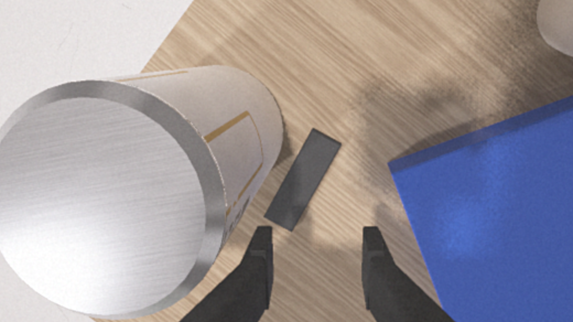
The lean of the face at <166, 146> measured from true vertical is 90°.
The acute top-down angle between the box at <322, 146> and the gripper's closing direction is 61°.
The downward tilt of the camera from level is 74°.
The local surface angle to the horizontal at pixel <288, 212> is 0°.
